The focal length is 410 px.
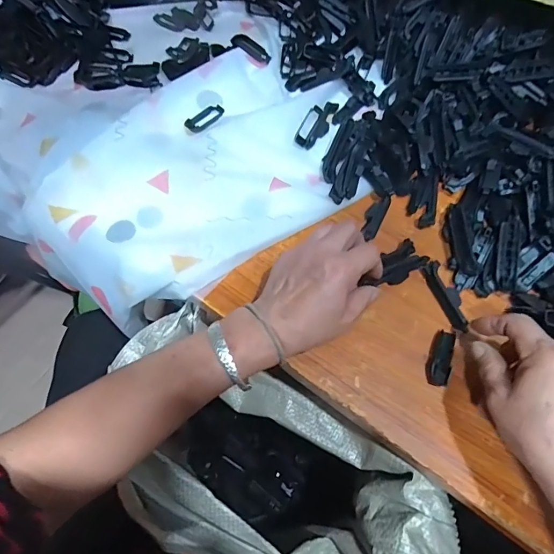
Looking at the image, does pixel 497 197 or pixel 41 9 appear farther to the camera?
pixel 41 9

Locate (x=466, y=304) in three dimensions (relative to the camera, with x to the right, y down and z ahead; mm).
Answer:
(191, 28, 415)

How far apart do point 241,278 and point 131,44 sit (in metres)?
0.408

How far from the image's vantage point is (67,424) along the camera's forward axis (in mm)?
298

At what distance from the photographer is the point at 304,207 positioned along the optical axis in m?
0.445

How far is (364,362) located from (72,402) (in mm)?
248

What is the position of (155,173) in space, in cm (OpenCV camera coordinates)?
(-13.6, -11.5, 46.0)

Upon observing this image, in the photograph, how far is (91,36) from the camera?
581 mm

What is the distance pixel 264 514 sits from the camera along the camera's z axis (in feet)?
1.944

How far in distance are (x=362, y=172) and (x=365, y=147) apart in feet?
0.120

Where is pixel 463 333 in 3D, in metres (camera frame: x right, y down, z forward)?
(0.178, 0.053, 0.392)

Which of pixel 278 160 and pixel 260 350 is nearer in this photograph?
pixel 260 350

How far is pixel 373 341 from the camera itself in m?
0.397

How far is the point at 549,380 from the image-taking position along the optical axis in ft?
0.918

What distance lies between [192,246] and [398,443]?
0.270 m

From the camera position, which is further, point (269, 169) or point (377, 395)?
point (269, 169)

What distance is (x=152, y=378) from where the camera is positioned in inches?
12.65

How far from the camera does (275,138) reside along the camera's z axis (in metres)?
0.484

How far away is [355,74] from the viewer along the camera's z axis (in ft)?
1.688

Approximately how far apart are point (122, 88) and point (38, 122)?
11.5cm

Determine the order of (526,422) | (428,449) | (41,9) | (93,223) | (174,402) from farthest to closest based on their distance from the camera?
(41,9)
(93,223)
(428,449)
(174,402)
(526,422)

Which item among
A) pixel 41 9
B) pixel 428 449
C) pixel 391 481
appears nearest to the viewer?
pixel 428 449

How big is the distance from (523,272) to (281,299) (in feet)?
0.824
